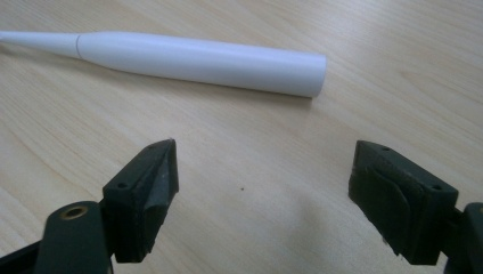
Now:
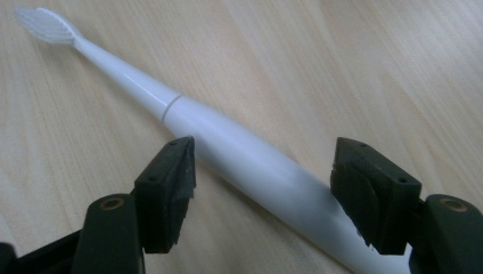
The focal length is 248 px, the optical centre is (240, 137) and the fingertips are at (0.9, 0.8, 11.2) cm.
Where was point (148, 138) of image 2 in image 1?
[79, 81]
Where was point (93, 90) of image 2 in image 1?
[24, 68]
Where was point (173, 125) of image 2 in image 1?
[91, 57]
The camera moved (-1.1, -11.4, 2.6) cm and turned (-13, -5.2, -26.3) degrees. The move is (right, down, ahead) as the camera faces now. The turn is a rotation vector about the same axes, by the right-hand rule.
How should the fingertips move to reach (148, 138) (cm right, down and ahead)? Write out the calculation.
Same point in image 1: (79, 81)
Lens distortion: small
Without the rotation = (79, 81) rotated by (13, 5.2, 26.3) degrees = (149, -44)
Shift in y = -44 - 138 = -182 px
Pixels from centre = -44 - 137 = -181 px
Depth = (focal length * move down - pixels from centre * move ahead) / shift = (248 * (-11.4) - (-181) * 2.6) / (-182) = (-2827.2 - (-470.6)) / (-182) = -2356.6 / (-182) = 12.9 cm
Right of the camera = (x - centre x) * depth / focal length = (148 - 240) * 12.9 / 248 = -4.8 cm
Down from the camera = (y - centre y) * depth / focal length = (138 - 137) * 12.9 / 248 = 0.1 cm
From the fingertips = (right, down, depth) - fingertips = (-4.8, 0.1, 12.9) - (0.9, 0.8, 11.2) = (-5.7, -0.7, 1.7) cm
If I closed now, would that point be between the fingertips? no
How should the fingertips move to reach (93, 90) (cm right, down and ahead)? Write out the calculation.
Same point in image 1: (24, 68)
Lens distortion: small
Without the rotation = (24, 68) rotated by (13, 5.2, 26.3) degrees = (102, -83)
Shift in y = -83 - 90 = -173 px
Pixels from centre = -83 - 137 = -220 px
Depth = (focal length * move down - pixels from centre * move ahead) / shift = (248 * (-11.4) - (-220) * 2.6) / (-173) = (-2827.2 - (-572)) / (-173) = -2255.2 / (-173) = 13.0 cm
Right of the camera = (x - centre x) * depth / focal length = (93 - 240) * 13.0 / 248 = -7.7 cm
Down from the camera = (y - centre y) * depth / focal length = (90 - 137) * 13.0 / 248 = -2.5 cm
From the fingertips = (right, down, depth) - fingertips = (-7.7, -2.5, 13.0) - (0.9, 0.8, 11.2) = (-8.6, -3.3, 1.8) cm
If I closed now, would that point be between the fingertips? no
